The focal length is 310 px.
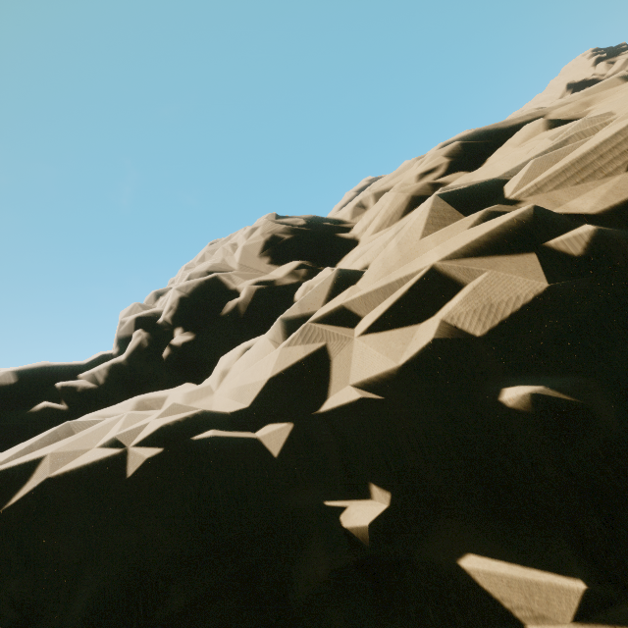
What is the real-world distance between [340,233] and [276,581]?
11115 mm

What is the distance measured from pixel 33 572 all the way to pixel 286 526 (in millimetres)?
2465

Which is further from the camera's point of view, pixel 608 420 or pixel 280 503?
pixel 280 503

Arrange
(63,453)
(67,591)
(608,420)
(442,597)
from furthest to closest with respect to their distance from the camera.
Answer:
(63,453) → (67,591) → (442,597) → (608,420)

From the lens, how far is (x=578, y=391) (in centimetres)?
232

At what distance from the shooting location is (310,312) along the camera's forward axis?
4.76 meters

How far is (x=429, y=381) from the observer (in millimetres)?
2996

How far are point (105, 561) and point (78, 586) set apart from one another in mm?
292

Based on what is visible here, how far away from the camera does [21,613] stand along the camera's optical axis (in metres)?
2.94

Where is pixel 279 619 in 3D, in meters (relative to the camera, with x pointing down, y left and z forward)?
(3.30, 0.38, 3.39)

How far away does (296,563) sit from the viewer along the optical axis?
3.40 meters

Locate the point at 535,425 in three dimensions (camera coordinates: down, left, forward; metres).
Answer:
(0.86, -1.71, 2.42)

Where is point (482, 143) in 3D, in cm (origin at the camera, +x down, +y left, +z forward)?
(-557, -551, 1028)

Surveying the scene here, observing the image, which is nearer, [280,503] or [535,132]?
[280,503]

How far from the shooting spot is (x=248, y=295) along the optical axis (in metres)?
9.28

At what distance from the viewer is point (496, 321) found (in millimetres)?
2801

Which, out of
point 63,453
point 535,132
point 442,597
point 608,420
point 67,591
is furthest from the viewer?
point 535,132

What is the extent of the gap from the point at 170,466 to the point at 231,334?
5964 millimetres

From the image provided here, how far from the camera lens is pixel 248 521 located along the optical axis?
11.5ft

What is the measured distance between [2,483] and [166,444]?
1.95 meters

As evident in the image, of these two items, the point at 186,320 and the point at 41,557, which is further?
the point at 186,320

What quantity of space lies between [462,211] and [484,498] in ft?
10.7

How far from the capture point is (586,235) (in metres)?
2.66
